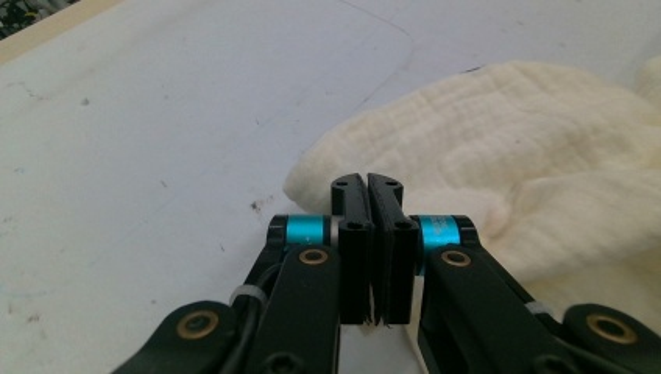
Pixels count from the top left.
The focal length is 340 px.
Quick one: depth of the surface at (x=552, y=184)? (in cm)
Answer: roughly 15.1 centimetres
What is the range offset of the surface at (x=10, y=239) behind the surface at (x=441, y=243)? (in cm)
Answer: roughly 10.2 centimetres
Is the surface at (x=264, y=123) at less than 8.9 centimetres from the camera? Return a boolean.
Answer: false
The surface at (x=290, y=31) — depth? (in cm)
Answer: roughly 25.6 centimetres
Compute the depth of the surface at (x=186, y=117) in camera coordinates. (in cm)
Answer: roughly 21.9 centimetres
